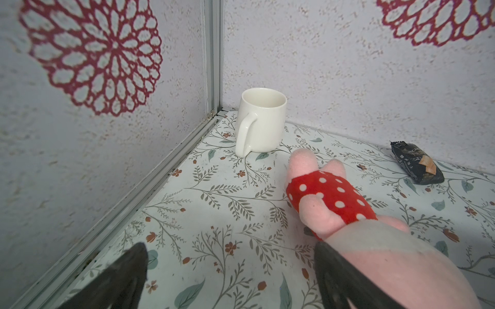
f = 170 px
**Question:** If we only count the gripper's forward direction, how far is the dark snack packet at (416, 163) from the fingertips? (in cm) Just the number.
**Answer:** 19

**Question:** Relative to my fingertips, how far to the side is the dark snack packet at (416, 163)? (in cm) Just the number. Use signs: + is left.
**Answer:** -30

